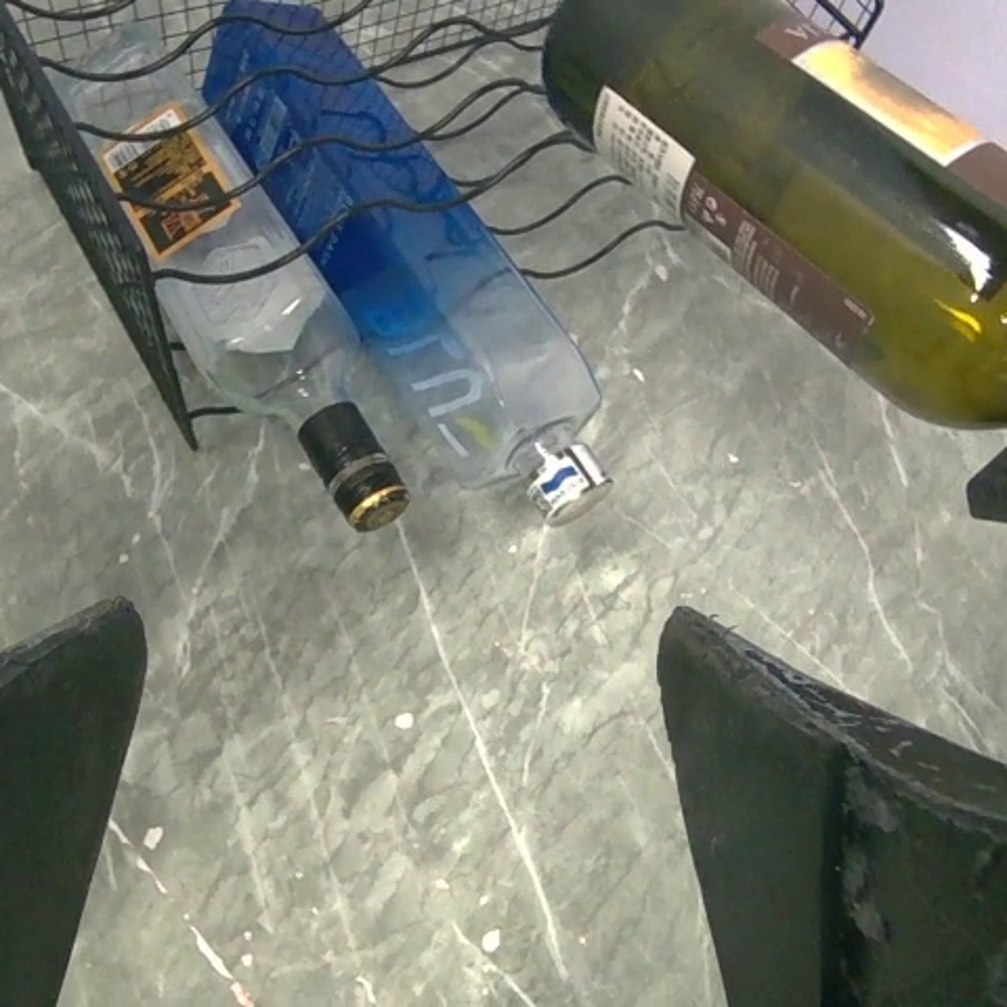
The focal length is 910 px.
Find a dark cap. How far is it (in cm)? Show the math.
Location: (343, 450)
Endpoints: (319, 411), (389, 523)
Apparent size = √((389 − 319)² + (523 − 411)²) = 132 px
Real size ≈ 5.6 cm
Depth = focal length × real size / apparent size = 910 × 5.6 / 132 = 38.6 cm
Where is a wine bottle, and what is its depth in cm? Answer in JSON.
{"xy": [917, 246], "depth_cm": 25.6}
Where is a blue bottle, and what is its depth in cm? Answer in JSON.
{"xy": [473, 347], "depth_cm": 39.4}
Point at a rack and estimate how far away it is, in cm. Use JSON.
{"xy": [447, 40], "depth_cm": 58.0}
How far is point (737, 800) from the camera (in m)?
0.11
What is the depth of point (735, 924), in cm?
11.2
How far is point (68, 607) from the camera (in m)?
0.39
